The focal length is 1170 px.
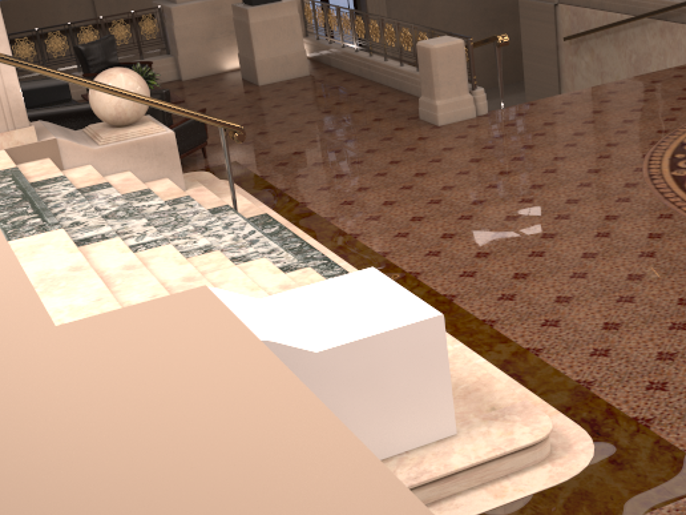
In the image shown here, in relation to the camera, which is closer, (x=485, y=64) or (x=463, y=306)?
(x=463, y=306)

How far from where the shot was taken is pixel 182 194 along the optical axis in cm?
940

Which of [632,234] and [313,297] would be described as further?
[632,234]

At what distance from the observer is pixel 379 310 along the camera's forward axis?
5.75m

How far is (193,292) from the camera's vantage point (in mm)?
5899

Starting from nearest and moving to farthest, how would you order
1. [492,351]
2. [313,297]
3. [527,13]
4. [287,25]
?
[313,297] → [492,351] → [287,25] → [527,13]

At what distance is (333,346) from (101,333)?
1.10 metres

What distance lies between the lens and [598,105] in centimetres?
1206

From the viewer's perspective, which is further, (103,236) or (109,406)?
(103,236)

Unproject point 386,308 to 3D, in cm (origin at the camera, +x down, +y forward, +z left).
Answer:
(25, 578, -21)

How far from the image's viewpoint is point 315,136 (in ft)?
40.7

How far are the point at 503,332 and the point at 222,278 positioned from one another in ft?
5.78

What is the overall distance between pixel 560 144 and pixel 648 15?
559cm

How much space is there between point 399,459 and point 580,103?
7413mm

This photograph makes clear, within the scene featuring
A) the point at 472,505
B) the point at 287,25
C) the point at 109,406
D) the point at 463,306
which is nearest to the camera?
the point at 109,406

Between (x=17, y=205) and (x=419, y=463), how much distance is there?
358 centimetres

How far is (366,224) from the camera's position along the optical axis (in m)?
9.54

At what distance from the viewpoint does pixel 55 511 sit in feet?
13.4

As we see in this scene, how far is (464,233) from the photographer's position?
9027 millimetres

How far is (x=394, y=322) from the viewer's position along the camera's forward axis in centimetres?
559

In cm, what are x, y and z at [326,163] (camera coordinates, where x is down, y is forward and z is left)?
(-90, 1140, 16)

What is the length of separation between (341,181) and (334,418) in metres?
6.44

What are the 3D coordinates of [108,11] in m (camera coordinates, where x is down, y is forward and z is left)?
(-4.50, 22.11, 4.30)
